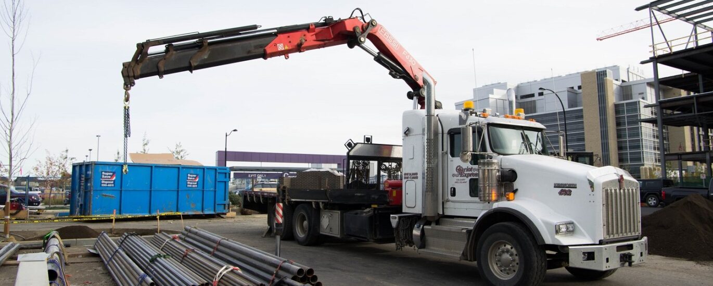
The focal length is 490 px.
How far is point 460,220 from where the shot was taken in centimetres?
880

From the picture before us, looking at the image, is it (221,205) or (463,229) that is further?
(221,205)

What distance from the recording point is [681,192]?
84.5 ft

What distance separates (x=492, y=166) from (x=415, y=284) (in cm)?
236

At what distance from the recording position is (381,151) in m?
13.0

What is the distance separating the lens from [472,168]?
8719 mm

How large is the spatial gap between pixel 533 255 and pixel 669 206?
9958 millimetres

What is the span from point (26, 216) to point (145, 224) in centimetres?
503

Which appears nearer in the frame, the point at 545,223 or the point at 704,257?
the point at 545,223

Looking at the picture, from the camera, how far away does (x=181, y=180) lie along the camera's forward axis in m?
22.7

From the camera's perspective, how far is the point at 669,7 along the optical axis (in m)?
30.1

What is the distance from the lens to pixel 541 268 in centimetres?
695

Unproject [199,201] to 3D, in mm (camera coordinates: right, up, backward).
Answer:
(-7418, -2768, -23250)

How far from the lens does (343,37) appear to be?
1127 centimetres

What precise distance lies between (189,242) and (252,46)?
14.0ft

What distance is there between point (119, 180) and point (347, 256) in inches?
542

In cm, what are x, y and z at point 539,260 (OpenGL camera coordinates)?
(259, -166, -696)

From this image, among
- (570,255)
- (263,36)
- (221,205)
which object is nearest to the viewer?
(570,255)

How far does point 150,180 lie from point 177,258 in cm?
1399

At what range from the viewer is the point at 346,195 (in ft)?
37.9

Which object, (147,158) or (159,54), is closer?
(159,54)

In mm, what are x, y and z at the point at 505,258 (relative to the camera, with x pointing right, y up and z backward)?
(2243, -1742, -7398)

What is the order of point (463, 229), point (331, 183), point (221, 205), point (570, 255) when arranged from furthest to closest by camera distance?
point (221, 205) → point (331, 183) → point (463, 229) → point (570, 255)
